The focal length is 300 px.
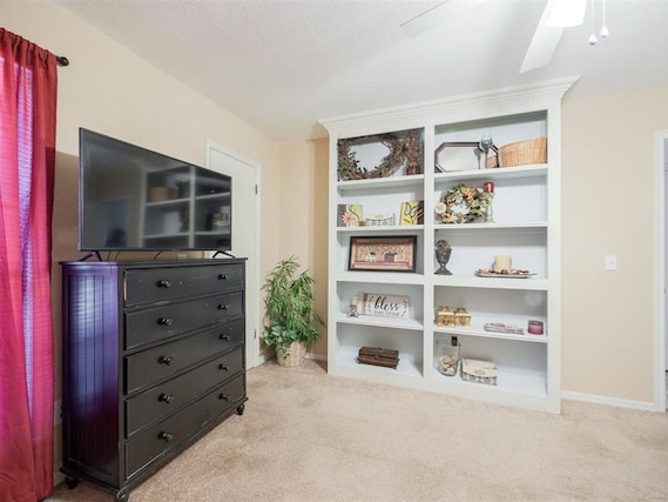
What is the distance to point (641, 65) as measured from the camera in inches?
80.9

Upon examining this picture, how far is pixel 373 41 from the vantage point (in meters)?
1.82

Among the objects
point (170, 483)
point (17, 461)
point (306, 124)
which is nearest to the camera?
point (17, 461)

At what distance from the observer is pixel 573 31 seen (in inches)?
68.5

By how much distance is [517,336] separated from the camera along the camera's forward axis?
7.85 ft

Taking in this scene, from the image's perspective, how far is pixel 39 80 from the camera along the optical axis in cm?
139

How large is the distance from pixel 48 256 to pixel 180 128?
4.32 feet

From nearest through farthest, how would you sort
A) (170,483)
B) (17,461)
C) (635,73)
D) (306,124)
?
(17,461) < (170,483) < (635,73) < (306,124)

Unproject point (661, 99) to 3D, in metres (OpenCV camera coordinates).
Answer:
(2.47, -1.14, 2.31)

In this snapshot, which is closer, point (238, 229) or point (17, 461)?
point (17, 461)

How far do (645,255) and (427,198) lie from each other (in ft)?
5.50

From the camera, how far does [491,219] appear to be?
2.61m

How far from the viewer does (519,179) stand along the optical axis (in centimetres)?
265

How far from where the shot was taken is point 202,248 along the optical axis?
2051 mm

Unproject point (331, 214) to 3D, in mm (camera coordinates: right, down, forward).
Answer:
(-25, -359, 2994)

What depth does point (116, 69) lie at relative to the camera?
1.84 meters

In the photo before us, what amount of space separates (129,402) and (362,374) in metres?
1.94

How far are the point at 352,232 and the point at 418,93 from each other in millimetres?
1367

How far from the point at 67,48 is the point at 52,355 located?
62.0 inches

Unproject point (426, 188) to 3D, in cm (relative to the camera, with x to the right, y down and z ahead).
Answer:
(81, -54, 267)

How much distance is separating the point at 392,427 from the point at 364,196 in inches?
82.2

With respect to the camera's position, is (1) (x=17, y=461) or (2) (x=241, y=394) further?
(2) (x=241, y=394)

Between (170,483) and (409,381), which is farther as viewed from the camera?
(409,381)
